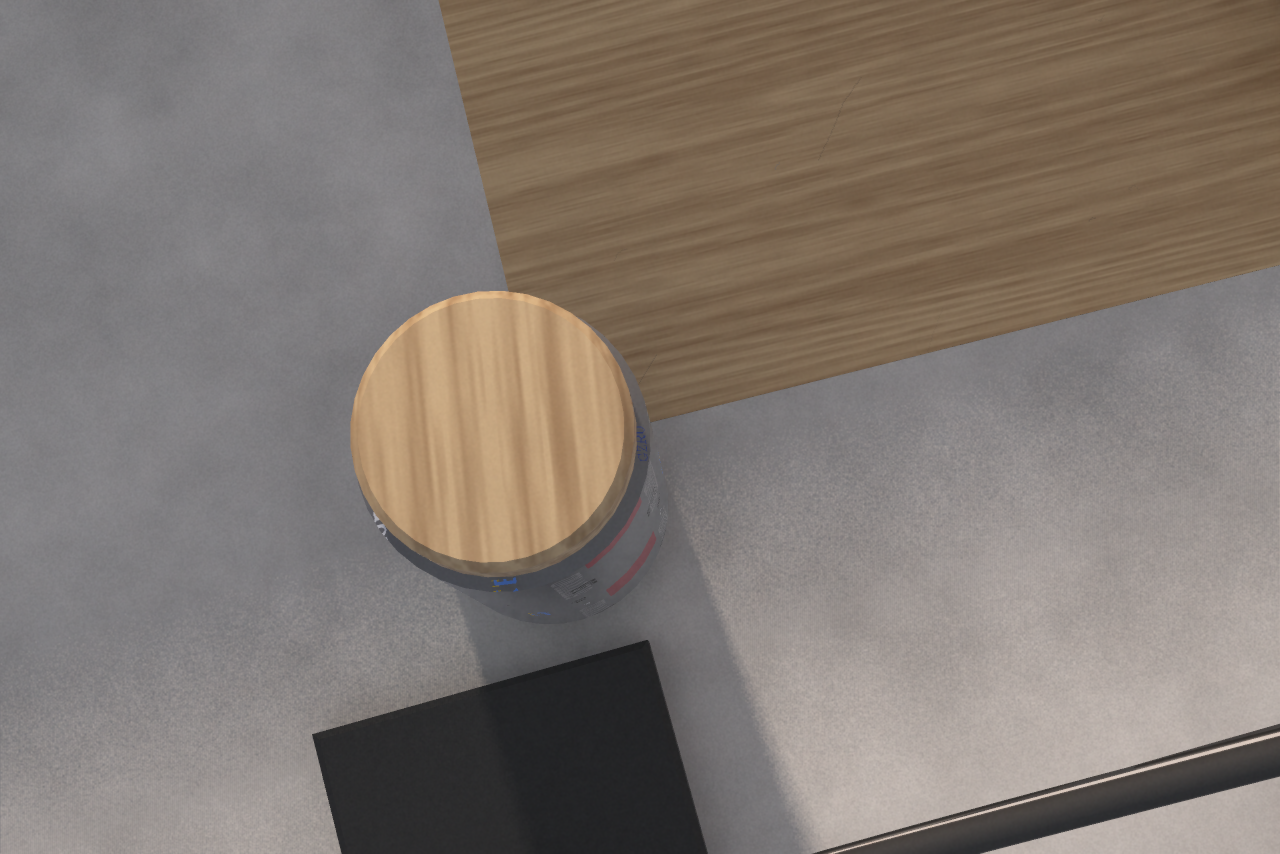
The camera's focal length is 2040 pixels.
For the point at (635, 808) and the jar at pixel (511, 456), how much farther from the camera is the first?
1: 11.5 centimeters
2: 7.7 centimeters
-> 1: 11.5 centimeters
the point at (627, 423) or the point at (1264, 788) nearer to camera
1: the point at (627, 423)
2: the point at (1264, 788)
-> 1: the point at (627, 423)
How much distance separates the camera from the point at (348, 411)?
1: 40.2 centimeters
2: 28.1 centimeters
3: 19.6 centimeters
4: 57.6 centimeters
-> 4: 57.6 centimeters
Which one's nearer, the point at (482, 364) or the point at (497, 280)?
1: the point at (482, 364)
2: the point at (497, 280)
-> 1: the point at (482, 364)
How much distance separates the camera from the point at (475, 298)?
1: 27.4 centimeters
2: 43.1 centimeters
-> 2: 43.1 centimeters
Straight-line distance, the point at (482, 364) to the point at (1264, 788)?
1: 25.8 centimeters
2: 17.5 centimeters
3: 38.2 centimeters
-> 1: 25.8 centimeters
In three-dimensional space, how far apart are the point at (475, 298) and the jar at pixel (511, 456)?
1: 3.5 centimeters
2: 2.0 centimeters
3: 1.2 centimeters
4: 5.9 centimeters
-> 1: 3.5 centimeters
